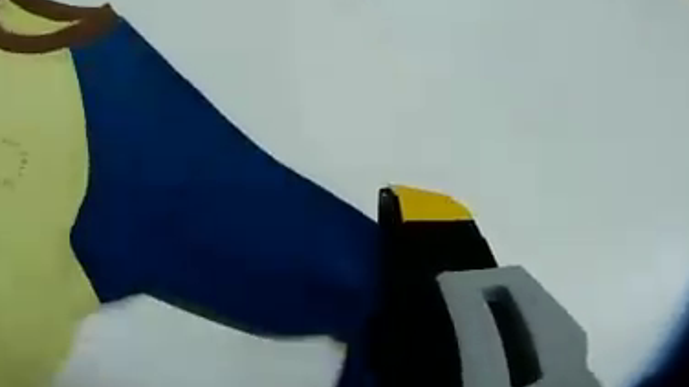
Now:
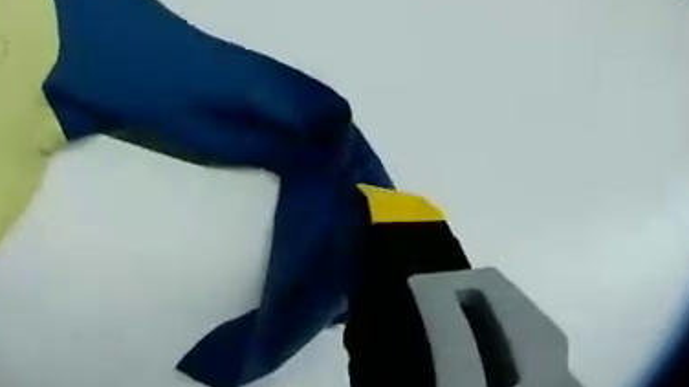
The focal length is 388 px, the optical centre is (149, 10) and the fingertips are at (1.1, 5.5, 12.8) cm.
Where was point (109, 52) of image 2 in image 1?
[149, 171]
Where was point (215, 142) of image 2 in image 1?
[272, 305]
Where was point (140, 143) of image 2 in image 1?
[187, 308]
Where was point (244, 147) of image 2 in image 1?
[305, 314]
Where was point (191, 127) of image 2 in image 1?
[245, 284]
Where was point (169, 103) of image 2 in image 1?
[221, 251]
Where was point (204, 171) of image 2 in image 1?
[260, 341]
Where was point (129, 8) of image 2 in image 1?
[172, 109]
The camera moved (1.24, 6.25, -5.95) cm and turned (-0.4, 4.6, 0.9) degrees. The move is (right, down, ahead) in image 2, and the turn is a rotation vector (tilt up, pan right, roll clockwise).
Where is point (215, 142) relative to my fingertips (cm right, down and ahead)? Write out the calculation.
In image 1: (272, 305)
Lens distortion: too large to triangulate
Estimated depth ≈ 19.3 cm
Right of the camera ≈ 3.4 cm
Down from the camera ≈ 6.9 cm
From the fingertips = (right, down, depth) - fingertips = (3.4, 6.9, 19.3) - (1.1, 5.5, 12.8) = (2.3, 1.4, 6.5) cm
Is that point where the fingertips would close? no
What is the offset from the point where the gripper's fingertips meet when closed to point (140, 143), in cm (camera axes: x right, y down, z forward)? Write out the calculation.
In image 1: (187, 308)
Lens distortion: too large to triangulate
Estimated depth ≈ 20.7 cm
Right of the camera ≈ -0.5 cm
Down from the camera ≈ 7.4 cm
From the fingertips = (right, down, depth) - fingertips = (-0.5, 7.4, 20.7) - (1.1, 5.5, 12.8) = (-1.6, 1.9, 7.9) cm
Is that point where the fingertips would close? no
